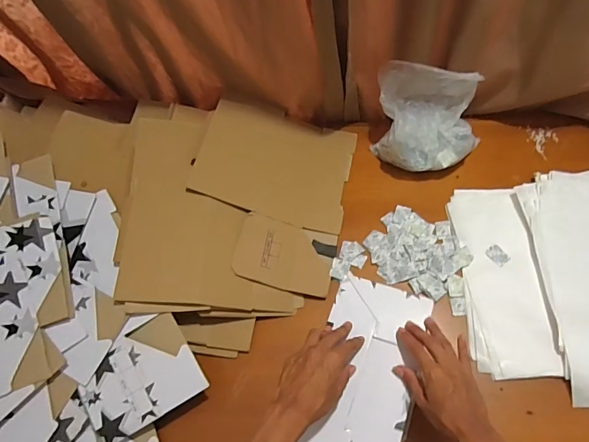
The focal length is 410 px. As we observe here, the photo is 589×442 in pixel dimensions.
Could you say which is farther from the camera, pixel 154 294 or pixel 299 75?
pixel 299 75

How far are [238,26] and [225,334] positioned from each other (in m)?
0.55

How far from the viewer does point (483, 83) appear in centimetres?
83.6

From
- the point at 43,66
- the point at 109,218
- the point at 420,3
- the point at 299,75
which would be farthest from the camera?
the point at 43,66

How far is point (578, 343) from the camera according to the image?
0.63m

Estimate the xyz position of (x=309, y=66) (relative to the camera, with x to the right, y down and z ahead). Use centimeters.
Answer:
(3.3, -30.4, 83.0)

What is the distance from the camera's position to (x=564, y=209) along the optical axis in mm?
734

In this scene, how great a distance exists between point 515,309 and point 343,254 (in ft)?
1.08

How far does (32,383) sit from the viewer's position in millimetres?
651

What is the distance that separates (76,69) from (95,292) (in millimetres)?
612

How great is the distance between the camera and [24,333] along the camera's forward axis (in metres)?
0.67

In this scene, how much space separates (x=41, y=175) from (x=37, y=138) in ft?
0.34

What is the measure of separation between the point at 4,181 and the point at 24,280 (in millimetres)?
229

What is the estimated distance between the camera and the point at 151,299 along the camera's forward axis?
69.5 cm

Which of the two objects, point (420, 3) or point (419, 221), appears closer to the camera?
point (420, 3)

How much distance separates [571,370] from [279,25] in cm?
76.4

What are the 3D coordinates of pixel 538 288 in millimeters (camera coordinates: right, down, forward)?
(442, 123, 702)

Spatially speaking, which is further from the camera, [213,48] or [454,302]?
[213,48]

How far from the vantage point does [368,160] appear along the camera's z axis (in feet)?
2.96

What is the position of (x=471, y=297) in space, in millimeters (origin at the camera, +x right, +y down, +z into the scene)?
(325, 141, 712)

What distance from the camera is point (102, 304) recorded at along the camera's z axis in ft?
2.30

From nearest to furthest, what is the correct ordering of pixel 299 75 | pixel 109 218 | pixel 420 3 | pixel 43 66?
pixel 420 3, pixel 109 218, pixel 299 75, pixel 43 66

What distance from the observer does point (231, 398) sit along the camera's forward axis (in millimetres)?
705
